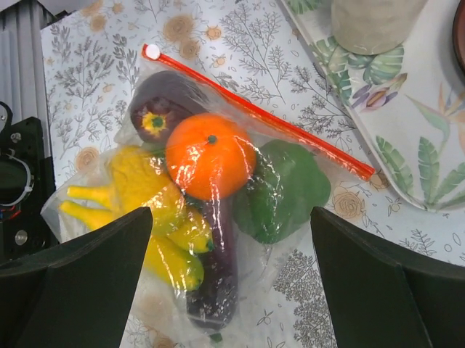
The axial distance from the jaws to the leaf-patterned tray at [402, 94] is 17.3 centimetres.
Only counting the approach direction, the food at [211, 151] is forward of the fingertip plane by 7.2 centimetres.
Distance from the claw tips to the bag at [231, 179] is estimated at 7.8 centimetres.
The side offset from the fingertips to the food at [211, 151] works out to 1.5 centimetres left.
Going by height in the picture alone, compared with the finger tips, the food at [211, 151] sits higher.
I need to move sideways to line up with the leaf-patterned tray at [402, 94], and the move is 17.6 centimetres right.
